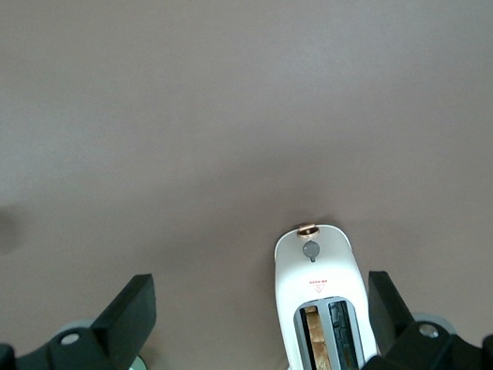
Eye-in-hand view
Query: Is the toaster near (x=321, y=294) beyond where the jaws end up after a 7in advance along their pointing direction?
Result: yes
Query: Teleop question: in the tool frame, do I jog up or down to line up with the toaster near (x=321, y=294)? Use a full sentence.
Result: To aim directly at the toaster near (x=321, y=294), the end effector must shift, in its own frame, down.
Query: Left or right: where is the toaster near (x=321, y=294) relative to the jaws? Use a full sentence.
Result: With the gripper as reference, the toaster near (x=321, y=294) sits to the right.
